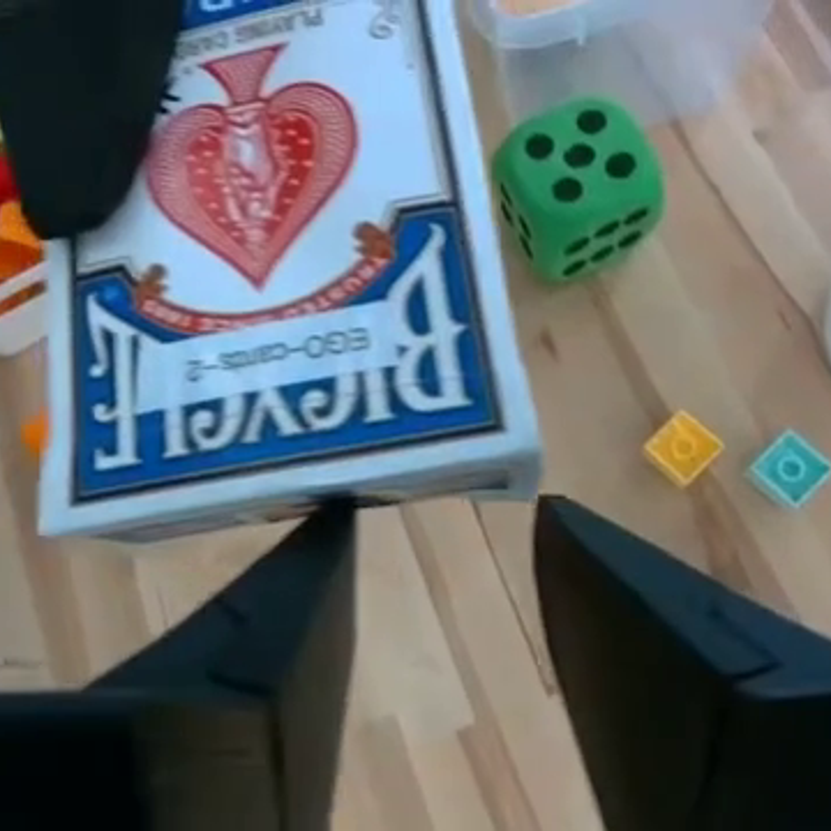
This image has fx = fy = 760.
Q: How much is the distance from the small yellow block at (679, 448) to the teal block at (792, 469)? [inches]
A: 2.4
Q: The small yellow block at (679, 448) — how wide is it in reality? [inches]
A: 1.3
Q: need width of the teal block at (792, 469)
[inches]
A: 1.3
